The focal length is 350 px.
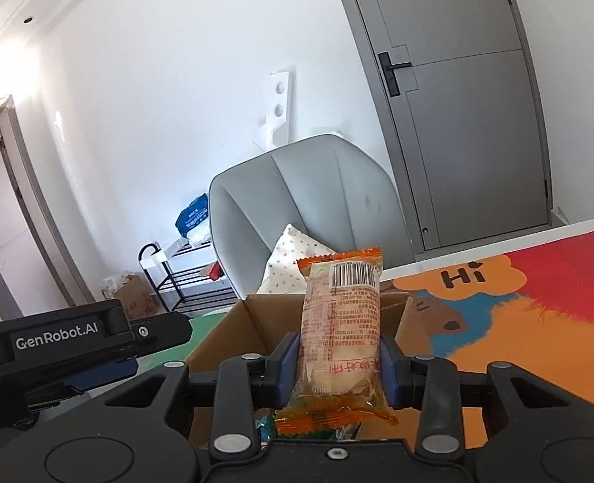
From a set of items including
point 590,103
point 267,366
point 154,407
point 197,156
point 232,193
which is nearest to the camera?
point 154,407

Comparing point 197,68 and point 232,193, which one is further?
point 197,68

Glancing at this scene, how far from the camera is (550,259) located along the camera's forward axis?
34.6 cm

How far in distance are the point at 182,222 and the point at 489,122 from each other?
1.732 m

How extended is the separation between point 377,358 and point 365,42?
1747mm

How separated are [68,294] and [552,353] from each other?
298.2cm

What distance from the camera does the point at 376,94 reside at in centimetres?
161.1

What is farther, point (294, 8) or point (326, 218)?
point (294, 8)

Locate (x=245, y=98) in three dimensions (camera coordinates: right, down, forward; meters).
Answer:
(-0.283, -0.749, 1.762)

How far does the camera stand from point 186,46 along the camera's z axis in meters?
1.700

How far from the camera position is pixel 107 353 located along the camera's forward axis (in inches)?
4.52

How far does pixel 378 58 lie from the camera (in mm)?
1535

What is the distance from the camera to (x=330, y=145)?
89.1cm

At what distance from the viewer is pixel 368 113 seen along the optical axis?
5.459ft

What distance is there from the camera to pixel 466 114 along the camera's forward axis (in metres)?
1.550

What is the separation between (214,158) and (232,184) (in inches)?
46.73

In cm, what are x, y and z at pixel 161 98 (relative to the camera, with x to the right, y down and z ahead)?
(-80.7, -83.2, 185.7)

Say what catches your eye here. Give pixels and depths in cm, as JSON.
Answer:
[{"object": "upright orange-edged pastry packet", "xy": [341, 322], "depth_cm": 13.0}]
